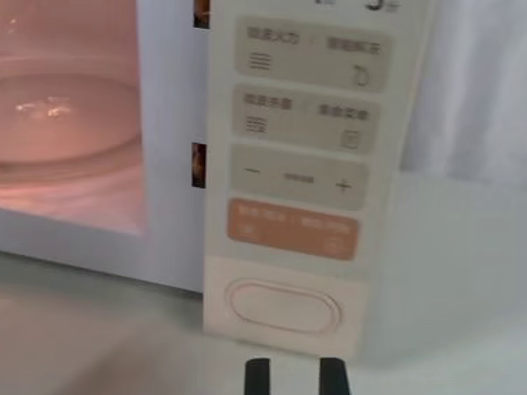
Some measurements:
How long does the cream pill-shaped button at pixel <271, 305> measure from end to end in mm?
56 mm.
